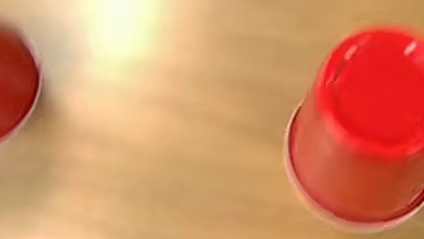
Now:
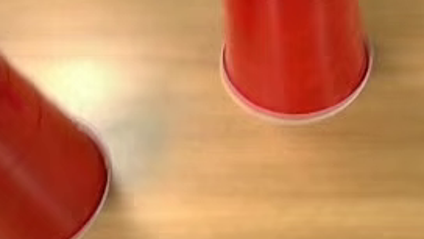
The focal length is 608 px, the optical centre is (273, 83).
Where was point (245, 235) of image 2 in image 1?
out of view
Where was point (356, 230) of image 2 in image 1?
out of view
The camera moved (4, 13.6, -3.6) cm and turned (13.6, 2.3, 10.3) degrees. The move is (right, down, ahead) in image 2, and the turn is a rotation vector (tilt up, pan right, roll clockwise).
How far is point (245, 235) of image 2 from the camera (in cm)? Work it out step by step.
In image 1: out of view, so can't triangulate
Estimated depth ≈ 33.5 cm
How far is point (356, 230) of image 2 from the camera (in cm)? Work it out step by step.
In image 1: out of view, so can't triangulate
Estimated depth ≈ 33.2 cm
